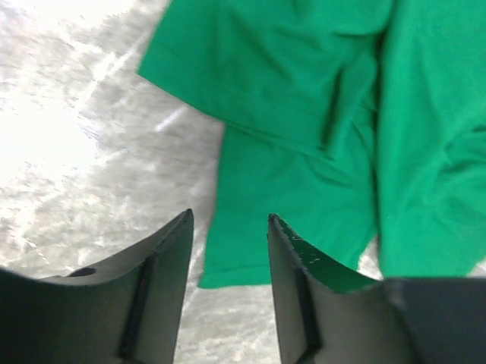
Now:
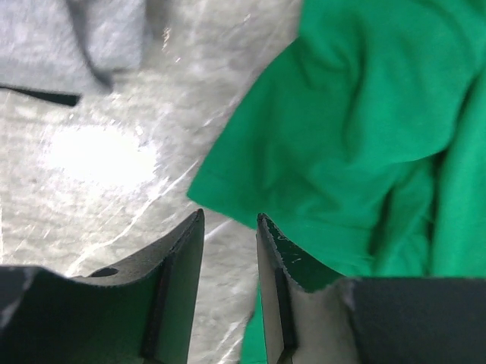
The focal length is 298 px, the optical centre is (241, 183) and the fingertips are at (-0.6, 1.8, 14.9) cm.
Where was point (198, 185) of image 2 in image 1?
[148, 63]
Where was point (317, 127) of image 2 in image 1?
out of view
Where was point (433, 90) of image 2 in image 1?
out of view
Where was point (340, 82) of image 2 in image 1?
out of view
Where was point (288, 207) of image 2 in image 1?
[243, 85]
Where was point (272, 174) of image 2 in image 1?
[225, 45]
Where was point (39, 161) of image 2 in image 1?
out of view
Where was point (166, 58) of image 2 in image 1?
out of view
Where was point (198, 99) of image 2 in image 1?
out of view
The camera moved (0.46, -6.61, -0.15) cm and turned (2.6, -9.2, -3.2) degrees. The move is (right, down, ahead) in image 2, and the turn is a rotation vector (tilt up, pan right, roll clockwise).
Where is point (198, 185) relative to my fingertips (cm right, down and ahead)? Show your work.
Same point in image 1: (148, 63)
Lens distortion: small
With the camera's turn undone = (148, 63) rotated by (-2.6, 9.2, 3.2) degrees = (206, 79)
Disparity in y = 79 − 185 = -106 px
Pixels from centre = 79 − 183 = -104 px
Depth = (focal length × move down − pixels from centre × move ahead) ÷ disparity = (298 × (-6.61) − (-104) × (-0.15)) ÷ (-106) = (-1969.78 − 15.6) ÷ (-106) = -1985.38 ÷ (-106) = 18.7 cm
Right of the camera = (x − centre x) × depth ÷ focal length = (198 − 241) × 18.7 ÷ 298 = -2.7 cm
Down from the camera = (y − centre y) × depth ÷ focal length = (185 − 183) × 18.7 ÷ 298 = 0.1 cm
From the fingertips = (right, down, depth) − fingertips = (-2.7, 0.1, 18.7) − (-0.6, 1.8, 14.9) = (-2.1, -1.7, 3.8) cm
Would the fingertips close on that exact spot? no
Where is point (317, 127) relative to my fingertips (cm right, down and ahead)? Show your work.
Same point in image 1: out of view, so can't triangulate
Depth ≈ 16.4 cm
Right of the camera = (x − centre x) × depth ÷ focal length = (317 − 241) × 16.4 ÷ 298 = 4.2 cm
Down from the camera = (y − centre y) × depth ÷ focal length = (127 − 183) × 16.4 ÷ 298 = -3.1 cm
From the fingertips = (right, down, depth) − fingertips = (4.2, -3.1, 16.4) − (-0.6, 1.8, 14.9) = (4.8, -4.9, 1.5) cm
Would the fingertips close on that exact spot? no
